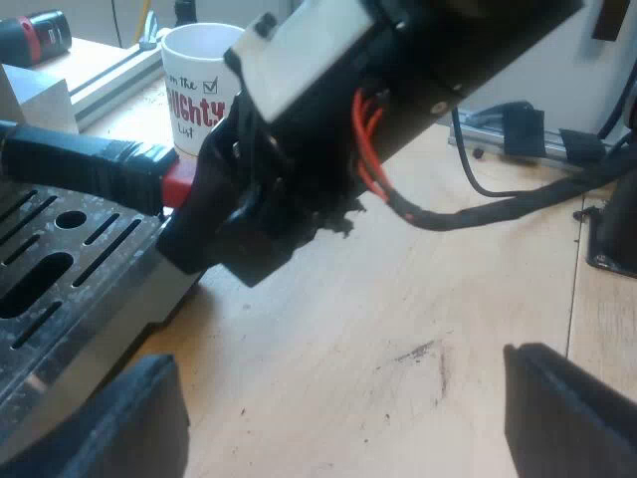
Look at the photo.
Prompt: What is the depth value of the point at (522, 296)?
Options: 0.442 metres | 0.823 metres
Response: 0.442 metres

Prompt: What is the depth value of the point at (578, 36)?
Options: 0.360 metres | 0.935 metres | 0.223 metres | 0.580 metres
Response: 0.580 metres

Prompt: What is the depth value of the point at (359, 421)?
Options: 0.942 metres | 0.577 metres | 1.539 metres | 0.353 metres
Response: 0.353 metres

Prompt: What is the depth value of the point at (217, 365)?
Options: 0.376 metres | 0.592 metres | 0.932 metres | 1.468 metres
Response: 0.376 metres

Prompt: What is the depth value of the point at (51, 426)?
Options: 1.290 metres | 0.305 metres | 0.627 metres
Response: 0.305 metres

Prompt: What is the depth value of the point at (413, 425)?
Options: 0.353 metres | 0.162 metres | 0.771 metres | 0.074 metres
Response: 0.353 metres

